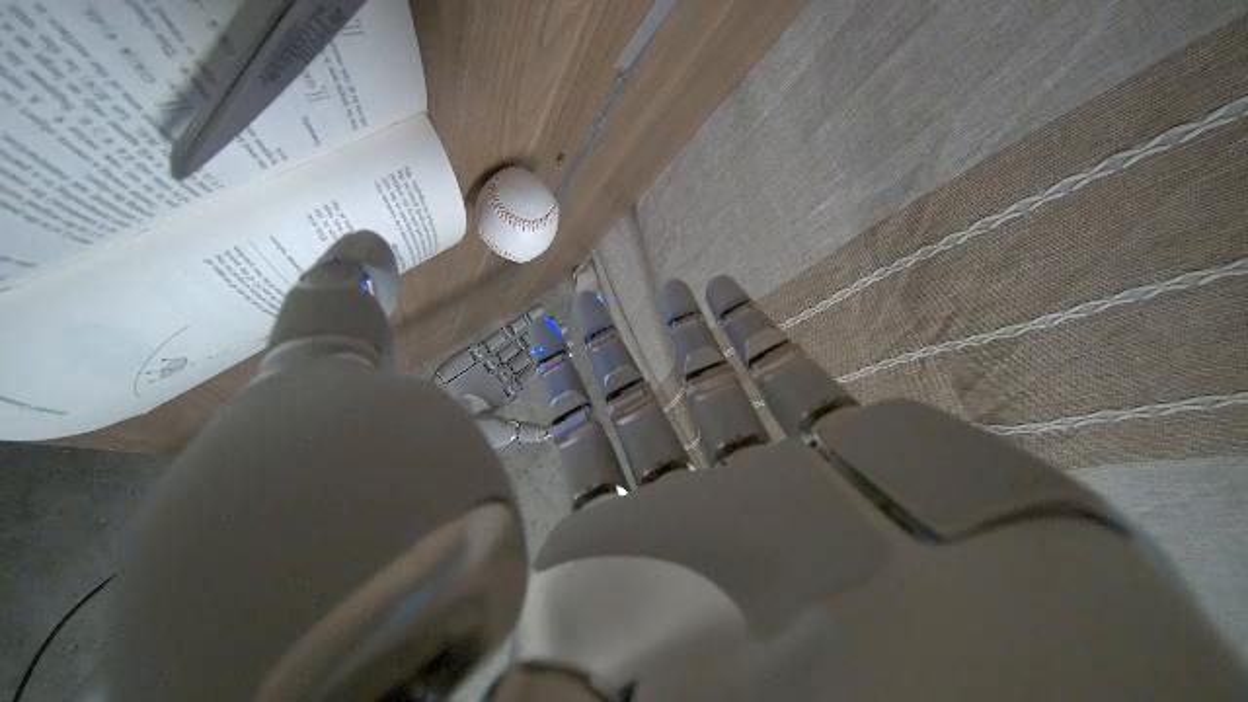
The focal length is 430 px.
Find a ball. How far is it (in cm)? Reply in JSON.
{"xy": [519, 211], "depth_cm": 35.9}
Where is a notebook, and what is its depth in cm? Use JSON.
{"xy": [176, 233], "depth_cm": 19.1}
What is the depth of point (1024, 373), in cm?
47.0
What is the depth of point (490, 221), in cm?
35.9
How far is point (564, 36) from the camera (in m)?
0.274
